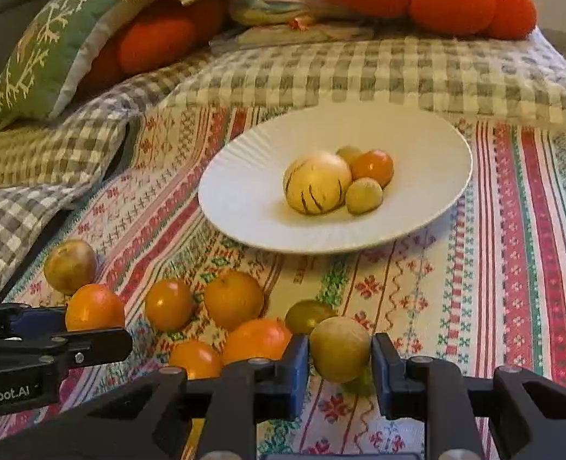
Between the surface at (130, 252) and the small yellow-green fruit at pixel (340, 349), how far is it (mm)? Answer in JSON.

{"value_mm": 270}

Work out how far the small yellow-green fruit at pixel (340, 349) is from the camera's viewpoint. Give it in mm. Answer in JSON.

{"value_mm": 133}

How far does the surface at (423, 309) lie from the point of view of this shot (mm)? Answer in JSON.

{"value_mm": 232}

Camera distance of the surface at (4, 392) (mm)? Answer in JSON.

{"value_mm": 116}

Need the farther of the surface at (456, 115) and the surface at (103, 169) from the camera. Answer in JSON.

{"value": "surface at (103, 169)"}

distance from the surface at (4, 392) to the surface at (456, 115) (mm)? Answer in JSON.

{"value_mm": 416}

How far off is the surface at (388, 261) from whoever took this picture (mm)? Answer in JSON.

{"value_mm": 266}

